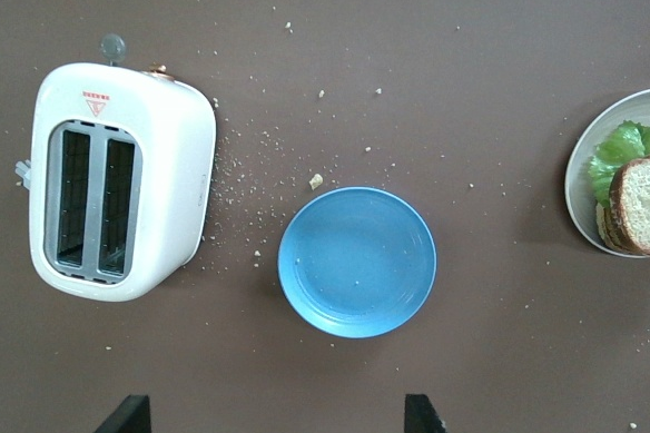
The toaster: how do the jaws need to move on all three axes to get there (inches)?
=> left 6.7 inches / up 4.0 inches / forward 9.9 inches
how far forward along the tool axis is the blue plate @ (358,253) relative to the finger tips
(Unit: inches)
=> 15.5 inches
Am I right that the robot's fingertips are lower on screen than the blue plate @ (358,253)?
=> yes
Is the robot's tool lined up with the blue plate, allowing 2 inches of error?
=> no
